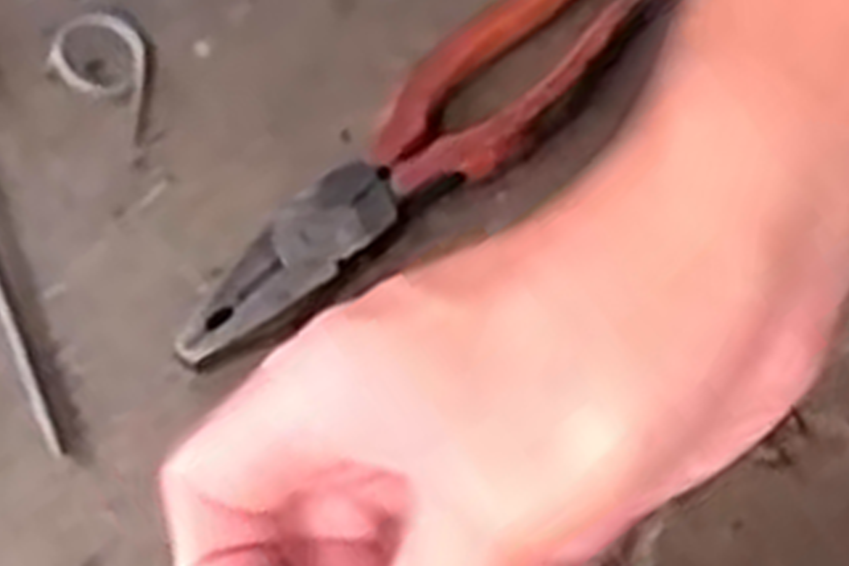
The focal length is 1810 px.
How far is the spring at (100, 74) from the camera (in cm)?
57.1
